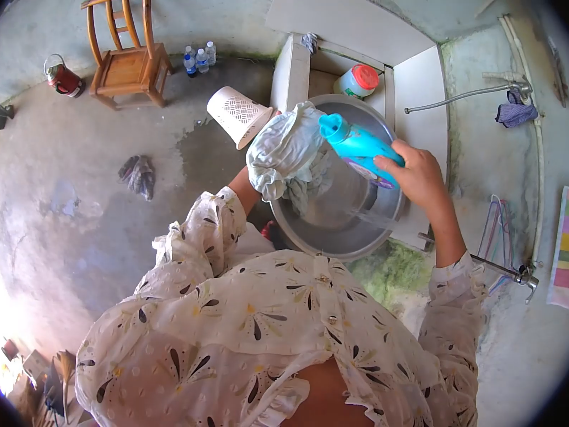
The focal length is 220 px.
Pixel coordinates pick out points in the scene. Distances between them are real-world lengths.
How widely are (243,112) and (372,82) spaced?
2.280 ft

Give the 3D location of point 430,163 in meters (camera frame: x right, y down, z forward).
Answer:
(0.218, -0.071, 0.266)

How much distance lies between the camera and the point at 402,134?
1.03 meters

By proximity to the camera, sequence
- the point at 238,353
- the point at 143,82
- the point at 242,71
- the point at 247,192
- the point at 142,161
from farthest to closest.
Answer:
1. the point at 242,71
2. the point at 142,161
3. the point at 143,82
4. the point at 247,192
5. the point at 238,353

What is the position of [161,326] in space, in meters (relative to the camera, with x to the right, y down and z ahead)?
(-0.100, 0.095, 0.142)

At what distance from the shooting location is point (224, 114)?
3.266ft

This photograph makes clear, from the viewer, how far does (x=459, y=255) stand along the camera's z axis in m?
0.26

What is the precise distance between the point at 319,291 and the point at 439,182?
229 millimetres

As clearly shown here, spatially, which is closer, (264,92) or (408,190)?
(408,190)

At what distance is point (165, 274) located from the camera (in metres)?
0.24

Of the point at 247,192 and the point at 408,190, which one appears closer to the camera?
the point at 408,190

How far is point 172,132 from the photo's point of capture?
1.10 m

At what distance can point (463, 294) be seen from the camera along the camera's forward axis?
253 mm

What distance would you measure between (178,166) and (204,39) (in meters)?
0.80

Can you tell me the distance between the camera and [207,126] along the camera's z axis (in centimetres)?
115.9

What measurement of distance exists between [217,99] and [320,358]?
1.15 metres

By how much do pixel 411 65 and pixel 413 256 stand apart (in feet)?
3.46

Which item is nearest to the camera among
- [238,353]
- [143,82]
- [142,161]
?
[238,353]

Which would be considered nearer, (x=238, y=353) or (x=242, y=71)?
(x=238, y=353)

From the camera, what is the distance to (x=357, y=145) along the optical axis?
0.33 m

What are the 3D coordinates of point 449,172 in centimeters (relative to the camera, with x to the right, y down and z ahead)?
(74.2, -17.0, 76.6)

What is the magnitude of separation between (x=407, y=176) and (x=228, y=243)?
30.3 cm

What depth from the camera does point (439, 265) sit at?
0.949 ft
